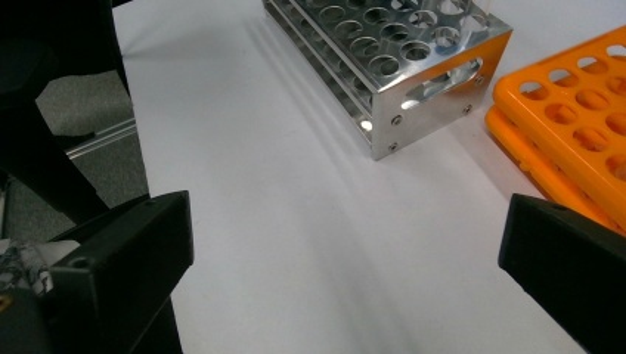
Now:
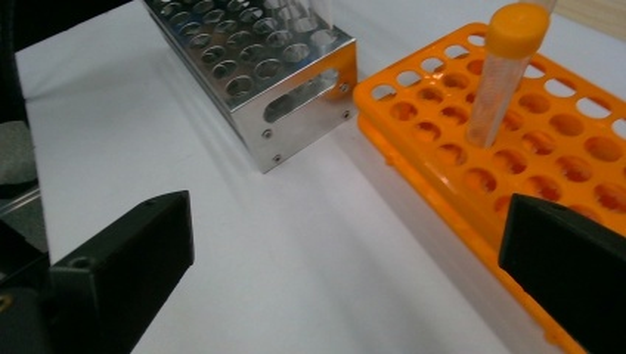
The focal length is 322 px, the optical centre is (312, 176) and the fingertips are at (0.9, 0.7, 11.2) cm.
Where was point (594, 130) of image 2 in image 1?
out of view
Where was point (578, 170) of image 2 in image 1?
out of view
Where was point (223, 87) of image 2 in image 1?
[366, 65]
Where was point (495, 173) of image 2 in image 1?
out of view
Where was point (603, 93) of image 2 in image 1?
out of view
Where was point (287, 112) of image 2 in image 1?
[421, 99]
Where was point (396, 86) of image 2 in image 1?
[547, 84]
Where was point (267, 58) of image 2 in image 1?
[412, 39]
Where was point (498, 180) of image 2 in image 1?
out of view
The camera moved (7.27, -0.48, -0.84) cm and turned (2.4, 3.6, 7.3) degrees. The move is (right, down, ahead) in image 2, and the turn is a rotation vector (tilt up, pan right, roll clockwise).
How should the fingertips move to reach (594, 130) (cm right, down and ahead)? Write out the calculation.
Match in image 1: out of view, so can't triangulate
Depth by eye ≈ 18.5 cm
Right of the camera = (x - centre x) * depth / focal length = (594 - 312) * 18.5 / 322 = 16.2 cm
Down from the camera = (y - centre y) * depth / focal length = (130 - 176) * 18.5 / 322 = -2.6 cm
Offset = (right, down, depth) - fingertips = (16.2, -2.6, 18.5) - (0.9, 0.7, 11.2) = (15.3, -3.3, 7.3) cm
If I closed now, would that point be between the fingertips? no
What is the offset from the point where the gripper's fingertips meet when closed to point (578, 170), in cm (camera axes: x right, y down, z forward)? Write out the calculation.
Match in image 1: out of view, so can't triangulate
Depth by eye ≈ 17.8 cm
Right of the camera = (x - centre x) * depth / focal length = (578 - 312) * 17.8 / 322 = 14.7 cm
Down from the camera = (y - centre y) * depth / focal length = (170 - 176) * 17.8 / 322 = -0.3 cm
Offset = (right, down, depth) - fingertips = (14.7, -0.3, 17.8) - (0.9, 0.7, 11.2) = (13.8, -1.0, 6.6) cm
If I closed now, would that point be between the fingertips? no
